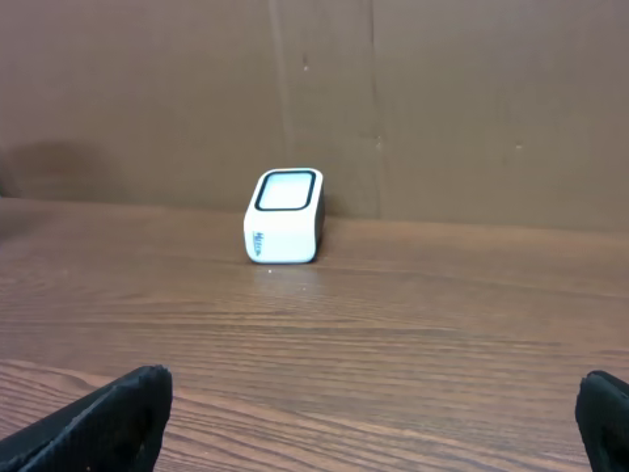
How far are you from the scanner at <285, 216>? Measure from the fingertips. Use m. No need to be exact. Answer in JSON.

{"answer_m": 0.44}

